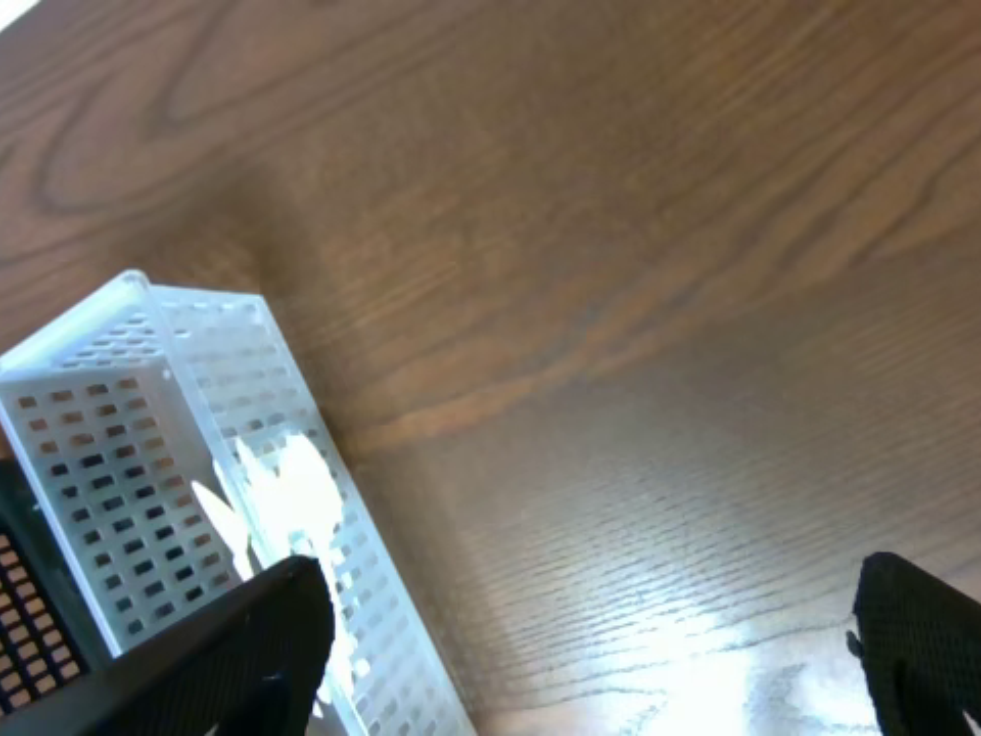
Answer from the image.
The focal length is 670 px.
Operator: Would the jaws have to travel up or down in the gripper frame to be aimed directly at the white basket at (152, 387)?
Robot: It's down in the gripper's frame.
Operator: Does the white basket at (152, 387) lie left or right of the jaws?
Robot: Going by the photo, left.
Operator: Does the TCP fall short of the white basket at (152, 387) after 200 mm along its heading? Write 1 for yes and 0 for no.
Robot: 1
